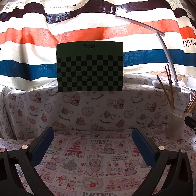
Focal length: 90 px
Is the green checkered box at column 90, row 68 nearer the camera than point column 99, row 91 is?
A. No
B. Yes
B. Yes
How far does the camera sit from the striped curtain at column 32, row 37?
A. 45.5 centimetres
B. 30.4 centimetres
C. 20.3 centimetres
C. 20.3 centimetres
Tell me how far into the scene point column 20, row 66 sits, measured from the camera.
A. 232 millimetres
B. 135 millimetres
A. 232 millimetres
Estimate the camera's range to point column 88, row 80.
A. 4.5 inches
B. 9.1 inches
B. 9.1 inches
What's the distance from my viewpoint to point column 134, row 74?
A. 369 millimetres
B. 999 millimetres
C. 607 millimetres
A. 369 millimetres
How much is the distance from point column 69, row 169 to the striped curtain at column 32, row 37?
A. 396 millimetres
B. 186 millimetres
A. 396 millimetres
